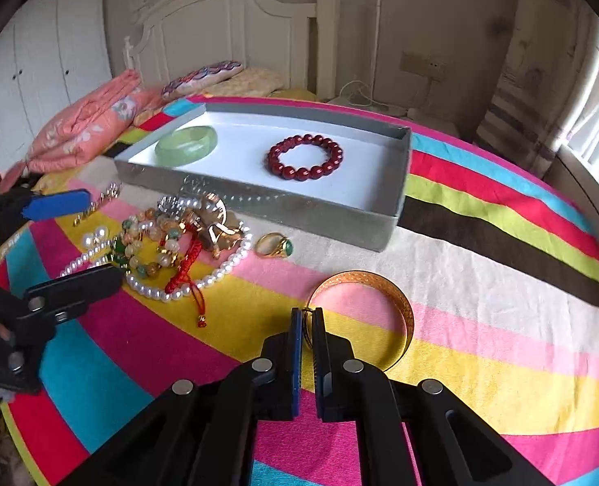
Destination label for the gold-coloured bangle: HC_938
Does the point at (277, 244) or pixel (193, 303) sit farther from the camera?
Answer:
The point at (277, 244).
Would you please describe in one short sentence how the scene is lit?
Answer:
Soft light seems to come from a window at the right, leaving the background fairly dim.
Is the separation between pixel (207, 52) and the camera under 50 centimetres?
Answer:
No.
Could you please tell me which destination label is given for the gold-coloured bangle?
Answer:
HC_938
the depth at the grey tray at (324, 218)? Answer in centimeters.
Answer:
15.8 centimetres.
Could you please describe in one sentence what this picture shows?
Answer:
A black gripper is positioned at a gold-coloured bangle on a brightly striped cloth, with a pile of assorted jewellery and a shallow grey box holding two bracelets nearby.
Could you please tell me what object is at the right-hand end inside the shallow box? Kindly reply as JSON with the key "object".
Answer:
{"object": "dark red beaded bracelet"}
